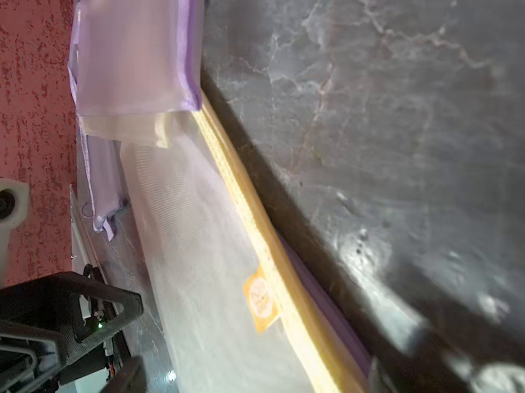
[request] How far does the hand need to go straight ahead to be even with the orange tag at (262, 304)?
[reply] 4.3 cm.
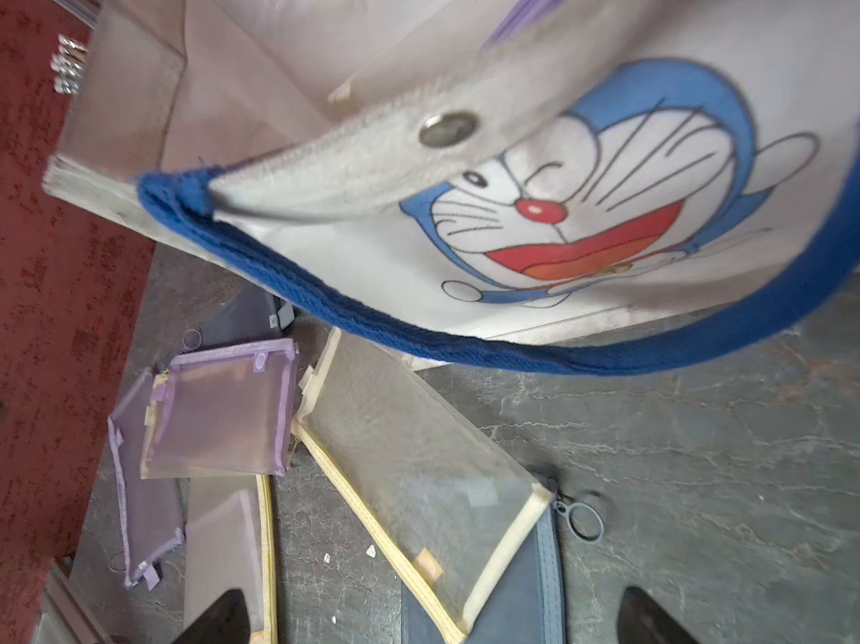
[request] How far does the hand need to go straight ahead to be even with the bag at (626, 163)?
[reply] 7.9 cm.
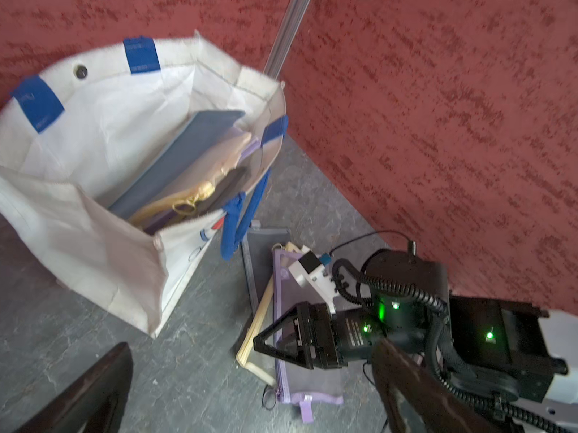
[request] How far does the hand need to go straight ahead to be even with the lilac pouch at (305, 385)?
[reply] 16.5 cm.
